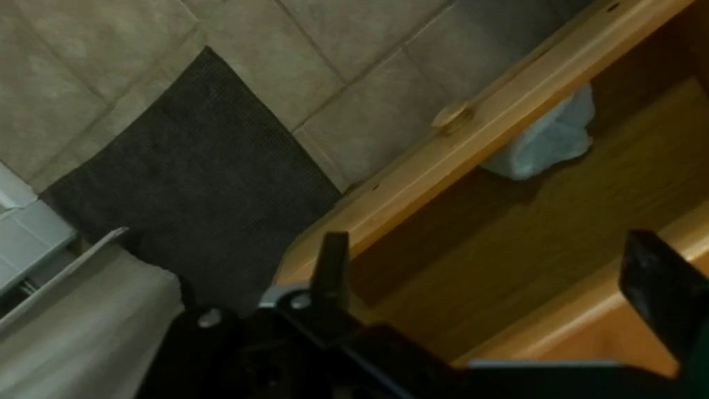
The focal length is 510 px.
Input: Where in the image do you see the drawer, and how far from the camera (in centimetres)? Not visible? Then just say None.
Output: <612, 200>, 57.7 cm
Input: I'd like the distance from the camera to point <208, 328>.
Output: 10.6 cm
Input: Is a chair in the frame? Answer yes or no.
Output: no
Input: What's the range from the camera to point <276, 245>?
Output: 138.6 cm
